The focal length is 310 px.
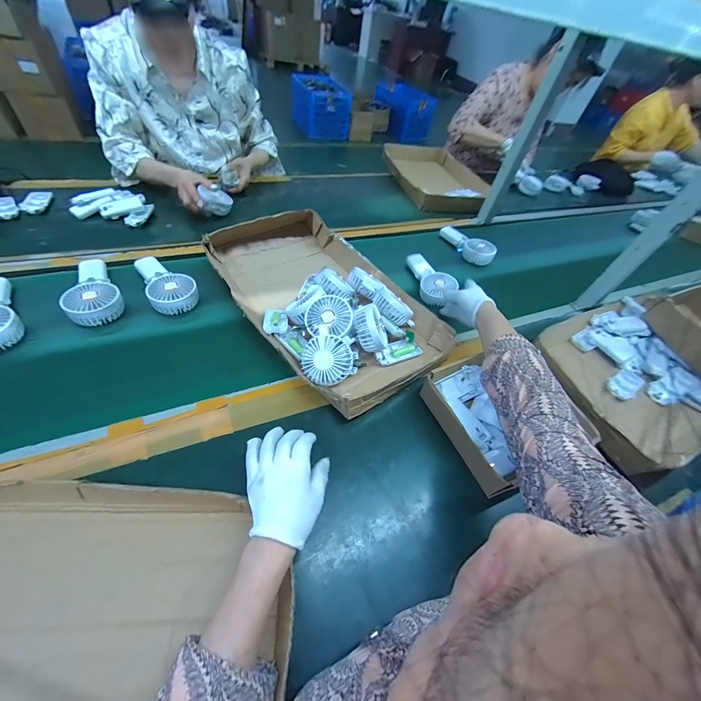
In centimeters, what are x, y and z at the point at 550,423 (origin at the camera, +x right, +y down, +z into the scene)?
(22.8, 8.3, 34.9)

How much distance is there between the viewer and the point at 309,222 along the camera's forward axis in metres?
0.797

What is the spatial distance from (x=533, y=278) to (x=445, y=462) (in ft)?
1.960

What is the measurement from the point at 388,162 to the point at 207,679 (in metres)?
1.356

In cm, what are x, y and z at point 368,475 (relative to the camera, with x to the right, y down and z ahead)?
(2.8, 19.2, 47.3)

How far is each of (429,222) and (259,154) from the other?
580 mm

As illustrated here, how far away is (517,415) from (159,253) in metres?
0.777

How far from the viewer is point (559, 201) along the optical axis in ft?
4.352

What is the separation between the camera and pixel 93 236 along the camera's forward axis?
0.738 meters

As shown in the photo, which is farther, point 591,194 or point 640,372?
point 591,194

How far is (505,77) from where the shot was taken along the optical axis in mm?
1173

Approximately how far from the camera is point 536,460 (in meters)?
0.329

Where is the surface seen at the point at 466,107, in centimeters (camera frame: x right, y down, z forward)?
(46.3, -96.7, 122.5)

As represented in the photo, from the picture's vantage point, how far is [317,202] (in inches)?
43.40

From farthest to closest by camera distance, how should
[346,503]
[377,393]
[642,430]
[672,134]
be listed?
[672,134]
[642,430]
[377,393]
[346,503]

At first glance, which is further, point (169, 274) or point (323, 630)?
point (169, 274)

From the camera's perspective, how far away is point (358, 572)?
39.3 centimetres

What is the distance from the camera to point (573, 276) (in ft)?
2.530

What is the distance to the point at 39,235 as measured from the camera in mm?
696

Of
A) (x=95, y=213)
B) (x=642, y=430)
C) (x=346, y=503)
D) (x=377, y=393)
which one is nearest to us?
(x=346, y=503)

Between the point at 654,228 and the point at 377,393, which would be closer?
the point at 377,393

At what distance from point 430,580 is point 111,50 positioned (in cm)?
128.3

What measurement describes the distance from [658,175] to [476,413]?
211.6 centimetres
